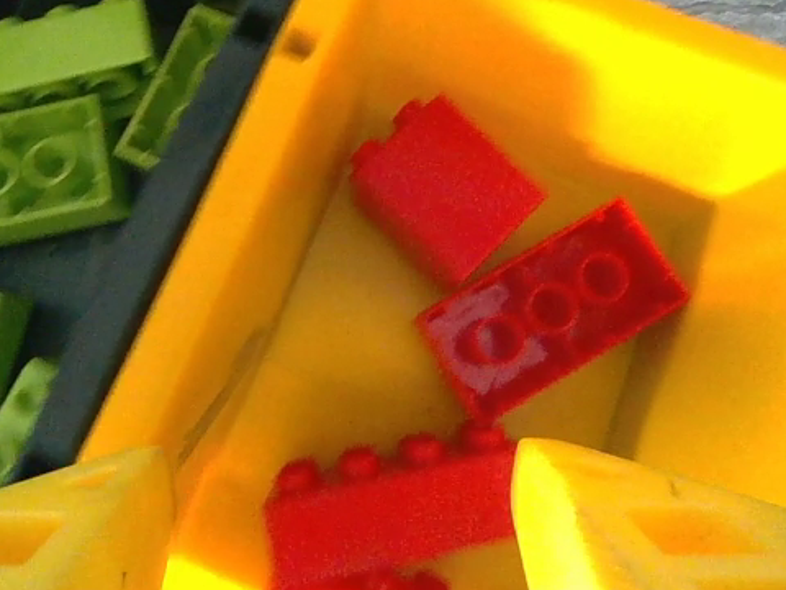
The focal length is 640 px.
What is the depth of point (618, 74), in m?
0.132
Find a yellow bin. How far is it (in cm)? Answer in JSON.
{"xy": [277, 353], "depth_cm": 18.3}
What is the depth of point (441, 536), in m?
0.145
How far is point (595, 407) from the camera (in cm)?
17.7
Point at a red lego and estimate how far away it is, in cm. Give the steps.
Position in the image: (438, 186)
Edge pixels: (390, 138), (499, 247)
Apparent span = sqrt((499 - 390)^2 + (247 - 138)^2) = 154 px
Physical span: about 3.9 cm
Distance = focal length * physical span / apparent span = 640 * 3.9 / 154 = 16.2 cm
